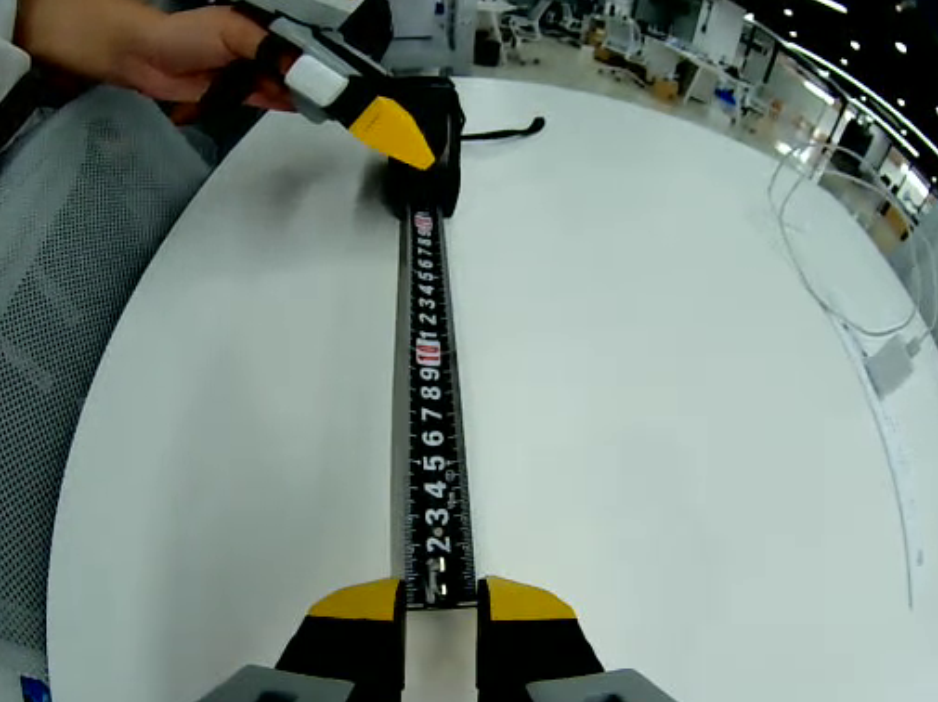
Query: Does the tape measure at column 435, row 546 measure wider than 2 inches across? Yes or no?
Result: no
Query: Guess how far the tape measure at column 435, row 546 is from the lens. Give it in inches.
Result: 4.7 inches
